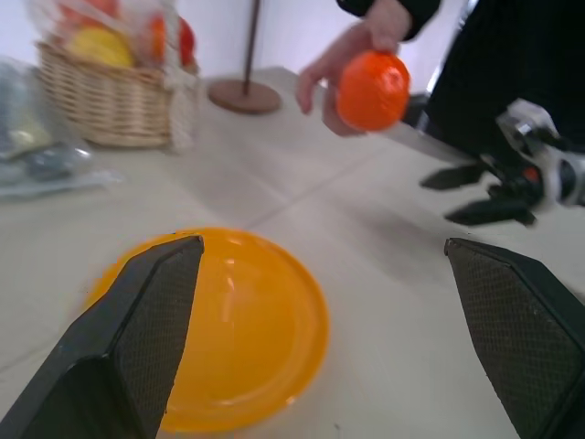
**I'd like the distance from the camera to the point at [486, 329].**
Roughly 8 cm

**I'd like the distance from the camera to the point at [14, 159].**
Roughly 38 cm

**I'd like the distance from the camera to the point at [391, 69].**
Roughly 33 cm

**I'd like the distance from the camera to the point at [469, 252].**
Roughly 9 cm

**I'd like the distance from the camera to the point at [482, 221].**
Roughly 38 cm

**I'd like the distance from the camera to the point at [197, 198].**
Roughly 44 cm

